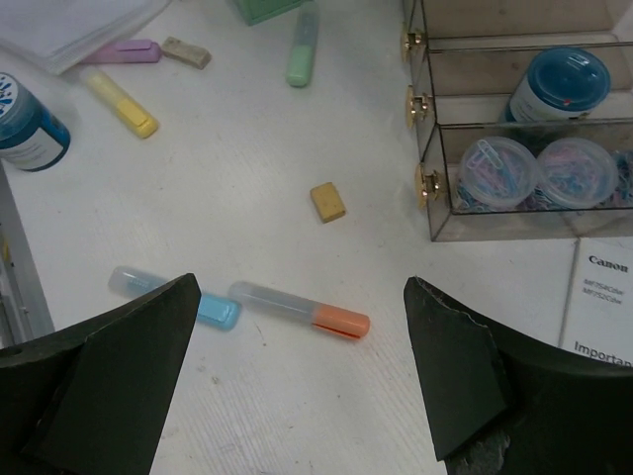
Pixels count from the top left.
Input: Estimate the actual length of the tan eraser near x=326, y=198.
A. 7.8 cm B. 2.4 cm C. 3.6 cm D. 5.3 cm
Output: C. 3.6 cm
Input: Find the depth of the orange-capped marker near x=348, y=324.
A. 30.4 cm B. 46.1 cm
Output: A. 30.4 cm
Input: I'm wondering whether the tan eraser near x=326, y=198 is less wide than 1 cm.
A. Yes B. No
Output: B. No
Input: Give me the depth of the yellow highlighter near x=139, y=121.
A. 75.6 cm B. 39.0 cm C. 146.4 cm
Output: B. 39.0 cm
